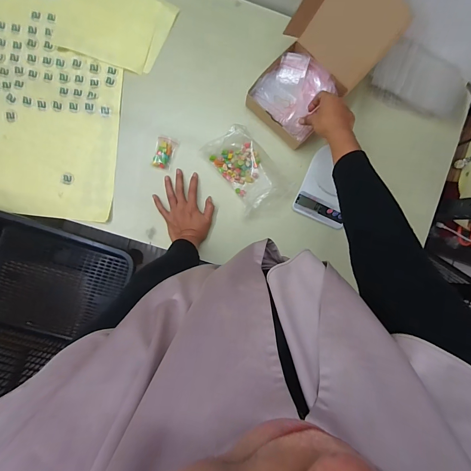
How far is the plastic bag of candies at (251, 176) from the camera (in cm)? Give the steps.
Opposite edges: (221, 136), (271, 204)
True span ≈ 19.0 cm
Apparent span = √((271 - 221)² + (204 - 136)²) = 84 px
Focal length ≈ 290 px
Depth = focal length × true span / apparent span = 290 × 19.0 / 84 = 65.6 cm
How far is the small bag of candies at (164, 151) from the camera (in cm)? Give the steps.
Opposite edges: (169, 137), (161, 169)
True span ≈ 7.4 cm
Apparent span = √((169 - 161)² + (169 - 137)²) = 33 px
Depth = focal length × true span / apparent span = 290 × 7.4 / 33 = 65.0 cm
